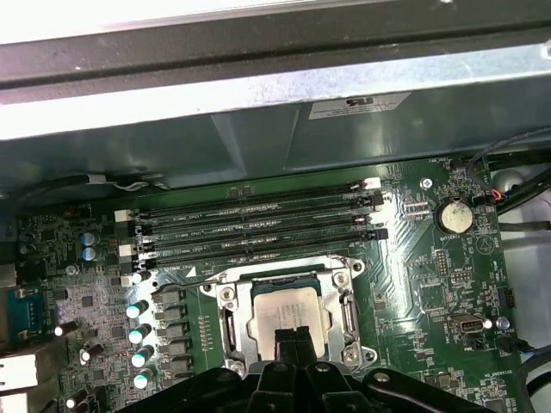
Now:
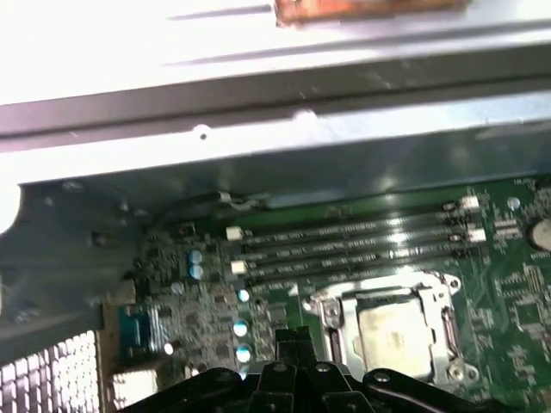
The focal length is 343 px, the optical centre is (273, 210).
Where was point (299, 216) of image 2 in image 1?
[198, 197]
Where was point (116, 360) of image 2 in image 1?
[4, 343]
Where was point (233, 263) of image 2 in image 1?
[121, 246]
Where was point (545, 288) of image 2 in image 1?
[452, 271]
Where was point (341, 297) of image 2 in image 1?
[238, 280]
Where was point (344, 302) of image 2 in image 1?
[241, 285]
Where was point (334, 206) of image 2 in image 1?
[235, 186]
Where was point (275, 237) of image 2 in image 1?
[173, 219]
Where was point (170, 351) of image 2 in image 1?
[59, 333]
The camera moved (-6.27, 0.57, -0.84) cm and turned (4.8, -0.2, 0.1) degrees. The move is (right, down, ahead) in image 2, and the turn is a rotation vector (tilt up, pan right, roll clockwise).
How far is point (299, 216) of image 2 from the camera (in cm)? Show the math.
Same point in image 1: (198, 197)
Lens distortion: small
Without the rotation = (198, 197) rotated by (-4.8, 0.2, -0.1) degrees = (199, 226)
Shift in x = 199 − 299 = -100 px
Pixels from centre = 199 − 273 = -74 px
Depth = (focal length × move right − pixels from centre × move ahead) ÷ shift = (343 × (-6.27) − (-74) × (-0.84)) ÷ (-100) = (-2150.61 − 62.16) ÷ (-100) = -2212.77 ÷ (-100) = 22.1 cm
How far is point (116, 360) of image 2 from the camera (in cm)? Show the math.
Same point in image 1: (4, 343)
Lens distortion: small
Without the rotation = (4, 343) rotated by (-4.8, 0.2, -0.1) degrees = (-4, 377)
Shift in x = -4 − 116 = -120 px
Pixels from centre = -4 − 273 = -277 px
Depth = (focal length × move right − pixels from centre × move ahead) ÷ shift = (343 × (-6.27) − (-277) × (-0.84)) ÷ (-120) = (-2150.61 − 232.68) ÷ (-120) = -2383.29 ÷ (-120) = 19.9 cm
